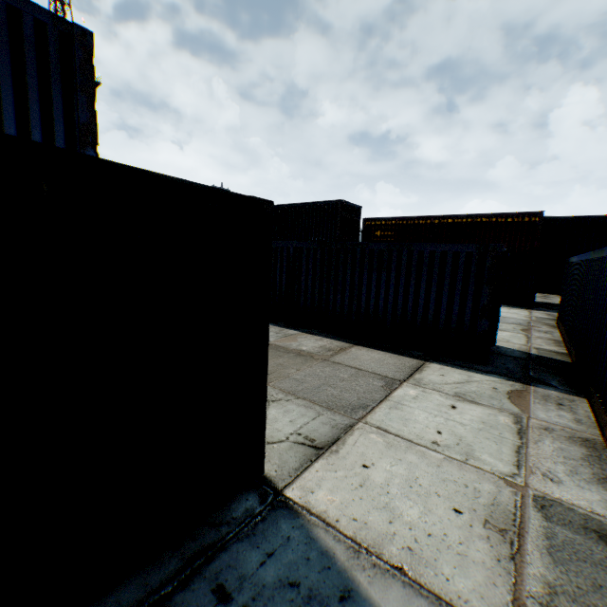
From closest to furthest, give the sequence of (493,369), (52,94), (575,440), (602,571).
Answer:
(602,571) → (575,440) → (52,94) → (493,369)

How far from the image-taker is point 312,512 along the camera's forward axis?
117 inches

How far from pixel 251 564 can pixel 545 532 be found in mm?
2763

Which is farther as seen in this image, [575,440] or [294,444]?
[575,440]

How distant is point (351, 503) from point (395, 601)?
92cm

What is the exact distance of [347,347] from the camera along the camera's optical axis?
8.60 metres

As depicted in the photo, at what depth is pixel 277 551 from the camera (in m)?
2.57

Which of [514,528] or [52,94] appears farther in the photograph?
[52,94]

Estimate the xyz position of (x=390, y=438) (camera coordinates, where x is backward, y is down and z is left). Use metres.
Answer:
(-4.29, 1.91, -1.23)

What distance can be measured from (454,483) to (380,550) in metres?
1.37

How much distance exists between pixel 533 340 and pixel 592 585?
9913 mm

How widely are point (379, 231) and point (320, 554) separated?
81.3ft

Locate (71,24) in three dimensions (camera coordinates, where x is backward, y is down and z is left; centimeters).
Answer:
(-486, -448, 372)

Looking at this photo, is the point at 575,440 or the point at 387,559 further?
the point at 575,440

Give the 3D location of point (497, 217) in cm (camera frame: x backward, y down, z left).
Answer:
(-2025, -573, -1294)

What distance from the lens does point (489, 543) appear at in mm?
2744

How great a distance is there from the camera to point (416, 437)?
435cm

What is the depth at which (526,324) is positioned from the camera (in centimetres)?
1344

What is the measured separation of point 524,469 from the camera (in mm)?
3773

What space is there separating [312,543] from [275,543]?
1.06 feet

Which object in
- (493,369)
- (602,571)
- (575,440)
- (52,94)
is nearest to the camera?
(602,571)

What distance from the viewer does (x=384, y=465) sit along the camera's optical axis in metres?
3.73

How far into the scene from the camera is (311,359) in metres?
7.42
